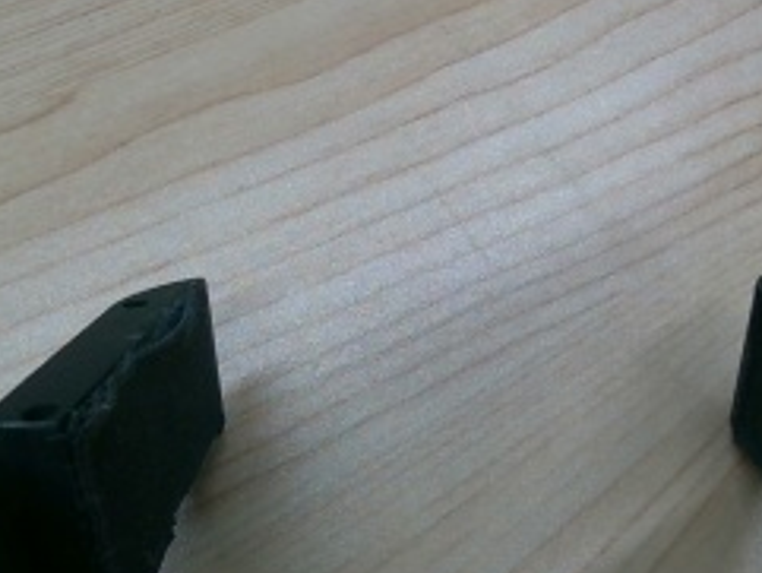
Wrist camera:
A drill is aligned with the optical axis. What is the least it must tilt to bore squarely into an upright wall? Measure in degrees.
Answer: Around 61 deg.
